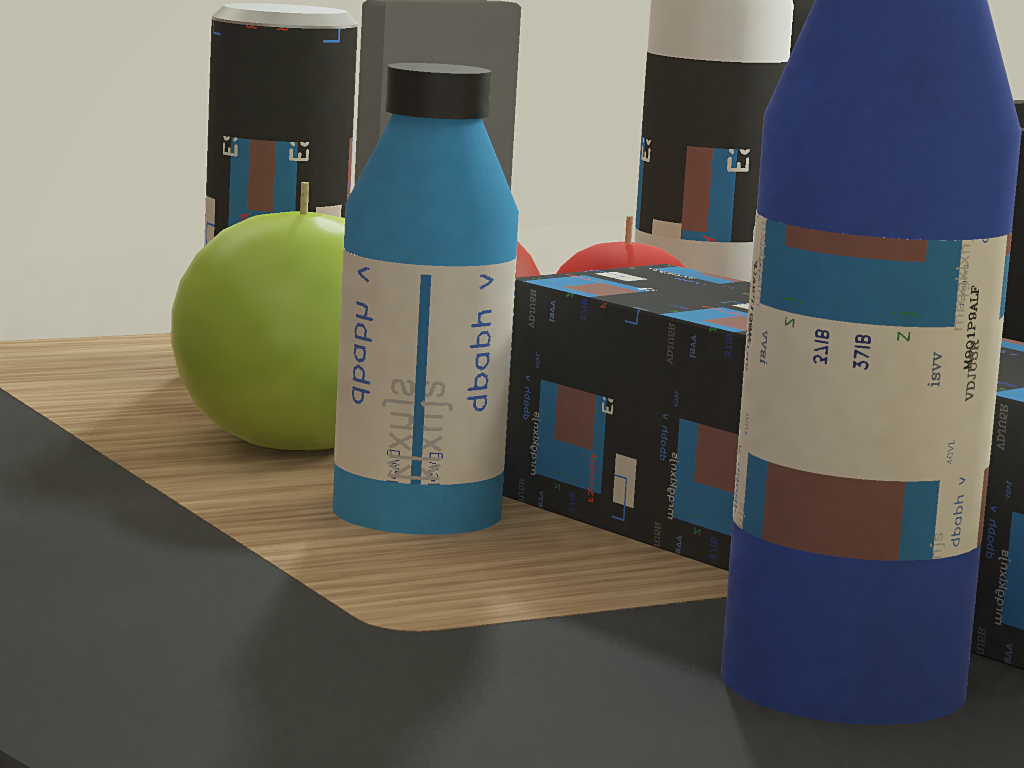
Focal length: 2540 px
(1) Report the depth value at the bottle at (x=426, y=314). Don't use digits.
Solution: seventy-two centimetres
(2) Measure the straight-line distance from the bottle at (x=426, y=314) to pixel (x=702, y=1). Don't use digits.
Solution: thirty-six centimetres
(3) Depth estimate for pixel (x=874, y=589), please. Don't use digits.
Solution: fifty-nine centimetres
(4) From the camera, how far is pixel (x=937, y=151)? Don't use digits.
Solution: fifty-seven centimetres
